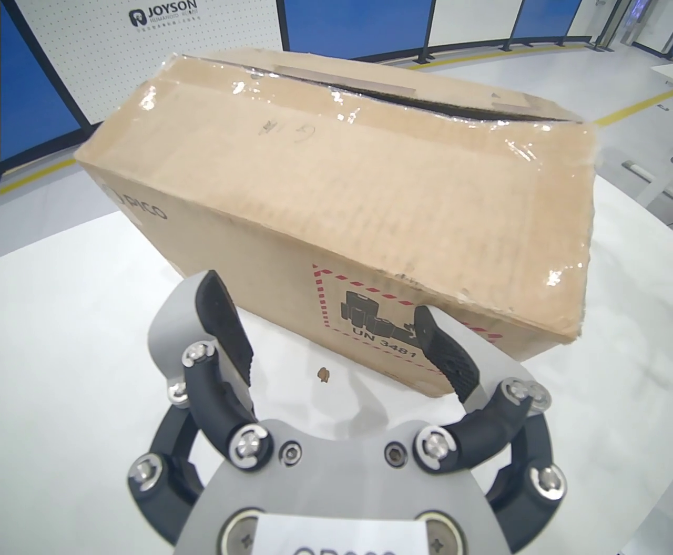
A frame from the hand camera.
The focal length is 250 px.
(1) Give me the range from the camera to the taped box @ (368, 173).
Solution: 4.9 in
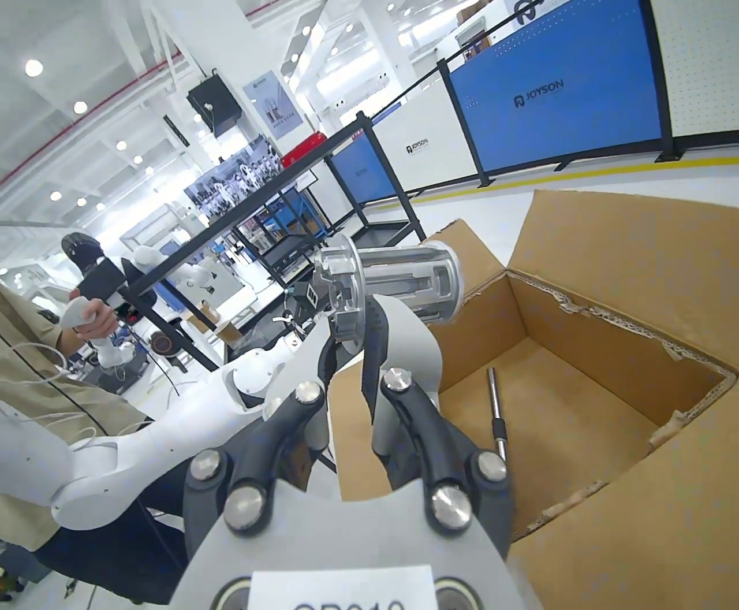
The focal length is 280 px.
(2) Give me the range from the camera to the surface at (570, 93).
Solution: 66.2 in
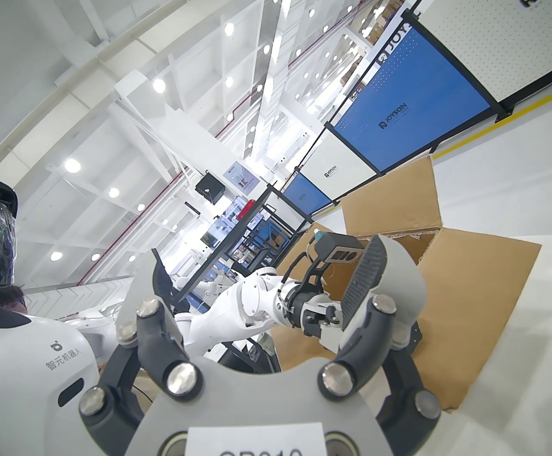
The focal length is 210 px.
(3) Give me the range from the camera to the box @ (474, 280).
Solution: 10.6 in
